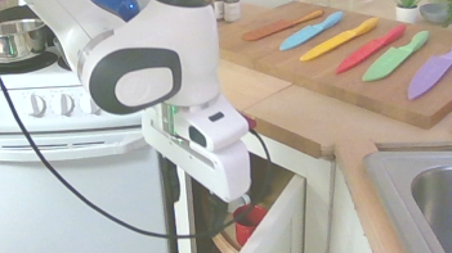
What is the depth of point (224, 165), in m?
0.620
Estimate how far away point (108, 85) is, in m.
0.566
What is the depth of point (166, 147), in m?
0.737
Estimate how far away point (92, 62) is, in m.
0.579
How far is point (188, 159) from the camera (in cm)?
69.7
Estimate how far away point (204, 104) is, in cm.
63.8
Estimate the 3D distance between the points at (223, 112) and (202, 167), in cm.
8.5
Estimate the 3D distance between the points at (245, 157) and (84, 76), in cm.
22.5
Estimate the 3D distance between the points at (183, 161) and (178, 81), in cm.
16.1
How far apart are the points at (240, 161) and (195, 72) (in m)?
0.127
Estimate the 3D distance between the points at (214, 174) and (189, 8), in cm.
22.0
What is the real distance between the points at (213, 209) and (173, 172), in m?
0.094
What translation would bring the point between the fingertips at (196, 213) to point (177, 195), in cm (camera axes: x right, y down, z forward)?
-2.9, -2.2, 2.1
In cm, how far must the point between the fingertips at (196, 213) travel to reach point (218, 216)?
6.2
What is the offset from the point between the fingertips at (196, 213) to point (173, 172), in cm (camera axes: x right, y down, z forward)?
-3.5, -6.3, -0.1
